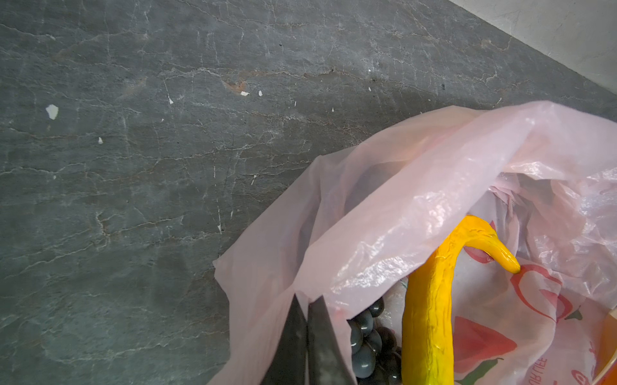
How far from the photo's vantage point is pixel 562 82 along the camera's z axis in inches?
15.88

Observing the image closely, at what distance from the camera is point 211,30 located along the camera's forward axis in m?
0.20

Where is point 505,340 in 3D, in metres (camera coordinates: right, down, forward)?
(0.165, 0.123, 0.180)

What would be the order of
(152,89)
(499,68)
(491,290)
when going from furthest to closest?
(499,68) > (491,290) > (152,89)

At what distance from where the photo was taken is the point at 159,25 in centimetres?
18.6

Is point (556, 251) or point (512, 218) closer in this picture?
point (556, 251)

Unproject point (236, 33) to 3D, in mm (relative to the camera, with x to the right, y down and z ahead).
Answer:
(-70, -135, 208)

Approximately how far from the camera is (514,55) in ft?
1.22

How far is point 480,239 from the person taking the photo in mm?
202

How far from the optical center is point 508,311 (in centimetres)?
19.9

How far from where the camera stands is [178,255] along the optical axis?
14.9 cm

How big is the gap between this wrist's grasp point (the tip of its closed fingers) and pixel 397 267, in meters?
0.05

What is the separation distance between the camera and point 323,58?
233 mm

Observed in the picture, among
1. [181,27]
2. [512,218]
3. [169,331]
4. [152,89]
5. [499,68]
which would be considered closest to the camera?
[169,331]

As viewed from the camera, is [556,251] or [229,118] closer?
[229,118]

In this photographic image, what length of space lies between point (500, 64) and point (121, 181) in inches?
20.26

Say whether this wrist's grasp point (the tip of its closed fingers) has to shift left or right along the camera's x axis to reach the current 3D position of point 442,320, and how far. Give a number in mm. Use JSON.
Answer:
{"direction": "right", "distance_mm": 90}

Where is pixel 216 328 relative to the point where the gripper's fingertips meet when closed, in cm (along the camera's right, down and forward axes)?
(-6.1, 4.0, 5.1)

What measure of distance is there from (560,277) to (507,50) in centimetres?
35.1

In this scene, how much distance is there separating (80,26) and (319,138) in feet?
0.67

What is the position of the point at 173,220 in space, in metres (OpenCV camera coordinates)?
(-0.096, 0.025, 0.153)

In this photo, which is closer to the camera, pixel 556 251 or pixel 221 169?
pixel 221 169

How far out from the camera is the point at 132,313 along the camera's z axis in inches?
5.27

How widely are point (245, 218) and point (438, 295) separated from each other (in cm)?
14.8

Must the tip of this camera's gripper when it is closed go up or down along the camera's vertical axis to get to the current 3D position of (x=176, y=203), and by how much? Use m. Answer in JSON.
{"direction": "up", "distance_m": 0.037}

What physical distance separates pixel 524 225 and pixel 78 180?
1.335ft

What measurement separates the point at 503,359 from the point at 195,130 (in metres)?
0.29
